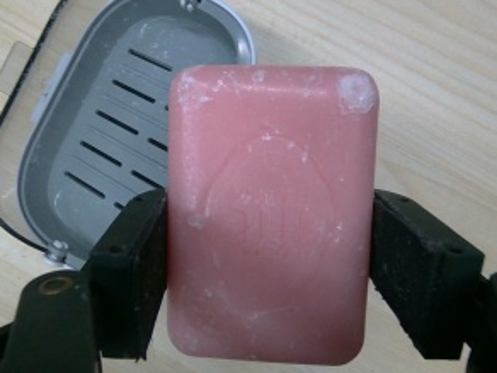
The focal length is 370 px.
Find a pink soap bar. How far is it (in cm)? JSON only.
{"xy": [273, 126], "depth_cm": 8.5}
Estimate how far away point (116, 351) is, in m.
0.072
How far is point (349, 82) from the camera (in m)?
0.083
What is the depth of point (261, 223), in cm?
8.7
